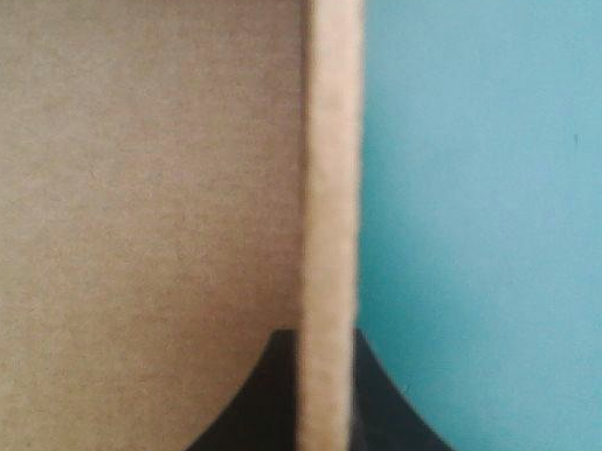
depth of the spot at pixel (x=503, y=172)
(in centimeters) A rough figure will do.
Along the camera's viewing axis, the spot at pixel (x=503, y=172) is 24 cm out.

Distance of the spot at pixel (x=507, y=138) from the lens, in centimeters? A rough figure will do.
The camera sees the spot at pixel (x=507, y=138) at a depth of 24 cm.

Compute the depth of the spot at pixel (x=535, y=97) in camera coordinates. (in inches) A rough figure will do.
From the viewpoint of this photo, the spot at pixel (x=535, y=97) is 9 in away.

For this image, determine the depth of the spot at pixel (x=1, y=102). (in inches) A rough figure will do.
The depth of the spot at pixel (x=1, y=102) is 6 in.

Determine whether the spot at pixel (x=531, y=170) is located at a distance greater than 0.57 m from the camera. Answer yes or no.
no

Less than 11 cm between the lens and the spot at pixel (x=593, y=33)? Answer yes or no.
no

